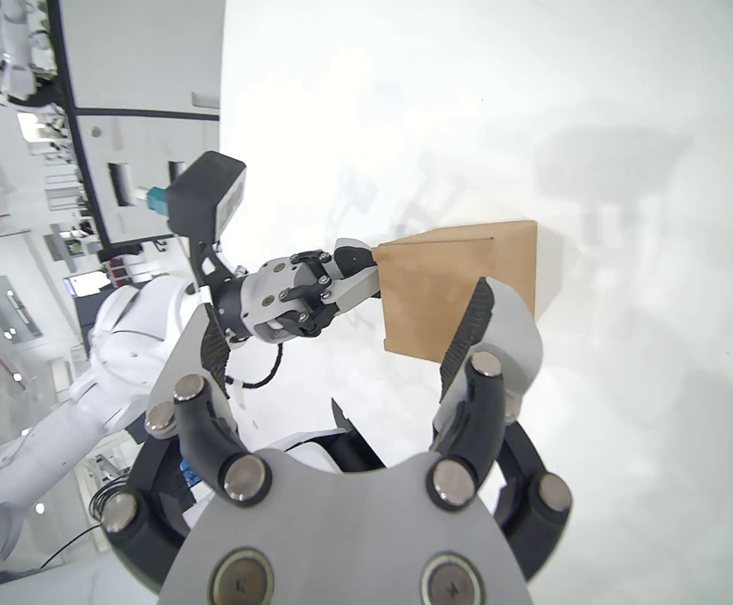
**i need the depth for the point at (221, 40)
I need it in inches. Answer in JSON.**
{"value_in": 22.4}

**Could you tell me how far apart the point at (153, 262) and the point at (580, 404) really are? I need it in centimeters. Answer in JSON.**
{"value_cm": 435.0}

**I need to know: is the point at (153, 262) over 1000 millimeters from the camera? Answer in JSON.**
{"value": true}

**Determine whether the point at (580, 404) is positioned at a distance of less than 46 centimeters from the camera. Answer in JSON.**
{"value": true}

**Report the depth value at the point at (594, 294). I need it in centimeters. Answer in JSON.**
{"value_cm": 17.4}

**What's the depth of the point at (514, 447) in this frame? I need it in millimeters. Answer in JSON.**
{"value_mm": 80}

